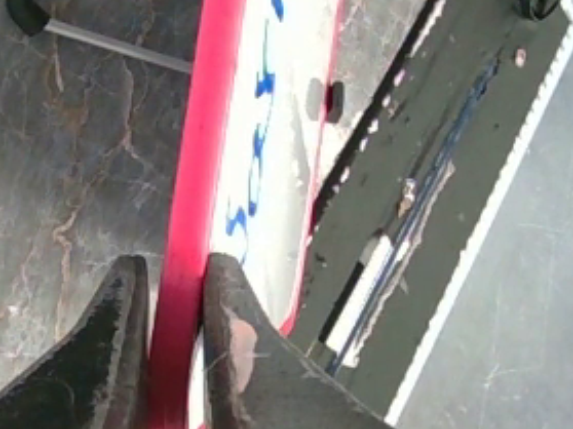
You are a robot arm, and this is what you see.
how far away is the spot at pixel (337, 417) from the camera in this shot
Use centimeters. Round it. Maybe 9 centimetres.
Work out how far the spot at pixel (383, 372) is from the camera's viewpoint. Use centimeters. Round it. I'd estimate 50 centimetres.
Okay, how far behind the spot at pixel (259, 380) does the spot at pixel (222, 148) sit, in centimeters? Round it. My estimate is 4 centimetres.
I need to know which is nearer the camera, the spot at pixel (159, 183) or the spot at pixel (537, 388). It's the spot at pixel (159, 183).
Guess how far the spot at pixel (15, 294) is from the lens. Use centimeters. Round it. Close to 33 centimetres.
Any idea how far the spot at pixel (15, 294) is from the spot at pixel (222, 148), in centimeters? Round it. About 22 centimetres, straight-line.
